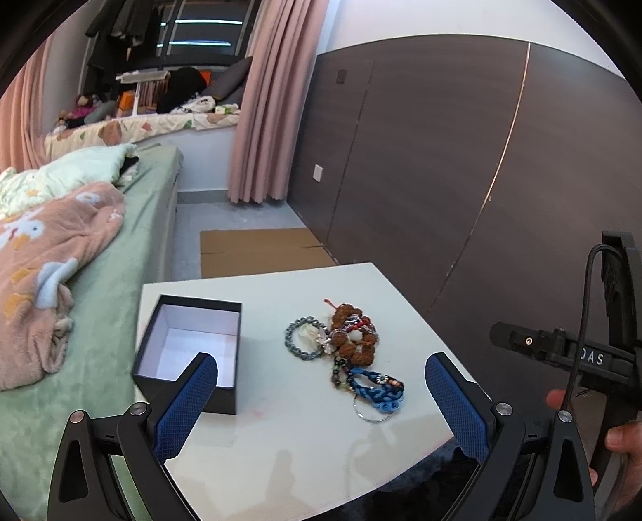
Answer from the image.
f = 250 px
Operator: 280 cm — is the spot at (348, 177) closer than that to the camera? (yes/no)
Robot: yes
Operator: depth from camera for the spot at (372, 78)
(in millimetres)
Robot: The depth is 973 mm.
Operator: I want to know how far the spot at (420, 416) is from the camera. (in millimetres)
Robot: Looks like 259 mm.
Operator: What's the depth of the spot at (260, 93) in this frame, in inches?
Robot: Roughly 51.7 in.
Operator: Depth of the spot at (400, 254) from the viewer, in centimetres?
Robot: Close to 94.6 cm.
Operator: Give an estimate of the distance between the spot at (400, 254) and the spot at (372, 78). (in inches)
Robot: Straight line: 33.9 in.
